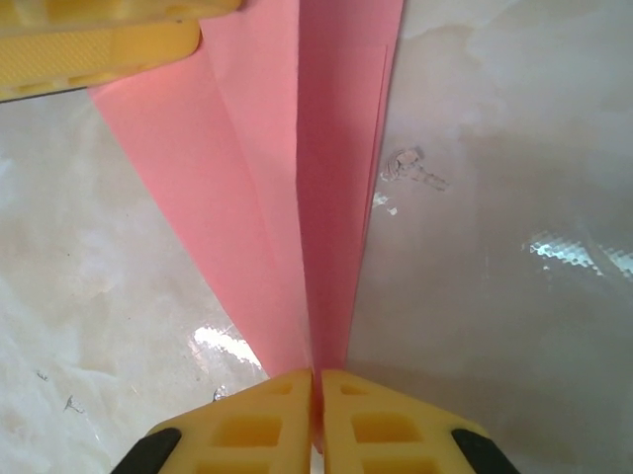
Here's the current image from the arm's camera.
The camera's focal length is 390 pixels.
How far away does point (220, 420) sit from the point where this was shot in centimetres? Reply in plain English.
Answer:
6.7 cm, roughly.
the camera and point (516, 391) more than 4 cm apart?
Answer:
Yes.
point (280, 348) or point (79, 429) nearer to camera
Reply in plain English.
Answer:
Closer: point (280, 348)
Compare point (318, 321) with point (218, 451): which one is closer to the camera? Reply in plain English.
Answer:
It looks like point (218, 451) is nearer.
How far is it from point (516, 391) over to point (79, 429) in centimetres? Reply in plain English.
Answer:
They're about 12.8 cm apart.
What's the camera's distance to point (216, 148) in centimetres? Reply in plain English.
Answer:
Its depth is about 10.0 cm.
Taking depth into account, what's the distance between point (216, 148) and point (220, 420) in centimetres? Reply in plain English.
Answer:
Just about 6.5 cm.
